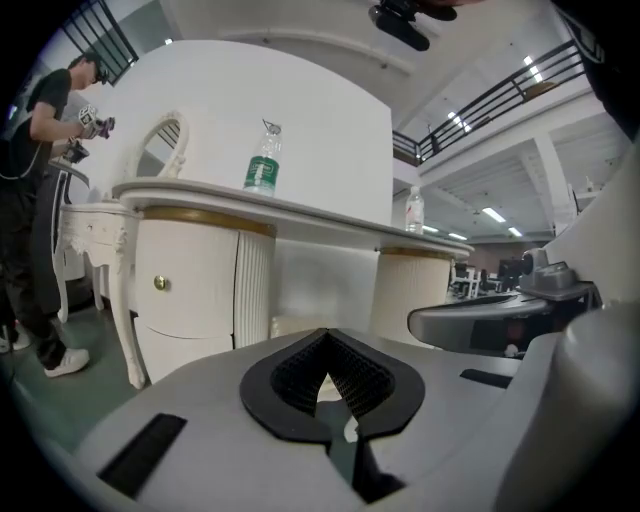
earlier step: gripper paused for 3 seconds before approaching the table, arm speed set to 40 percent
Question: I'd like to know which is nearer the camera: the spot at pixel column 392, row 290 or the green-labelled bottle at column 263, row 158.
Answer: green-labelled bottle at column 263, row 158

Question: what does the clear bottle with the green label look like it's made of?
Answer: it looks like it's made of clear plastic.

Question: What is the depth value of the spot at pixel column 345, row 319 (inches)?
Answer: 34.5

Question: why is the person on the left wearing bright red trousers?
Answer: the person's trousers are actually black, not red.

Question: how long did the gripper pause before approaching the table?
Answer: 3 seconds

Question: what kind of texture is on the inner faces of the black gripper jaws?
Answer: they have a bumpy, grid-like texture.

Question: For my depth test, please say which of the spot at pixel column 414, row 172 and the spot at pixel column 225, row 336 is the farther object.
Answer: spot at pixel column 414, row 172

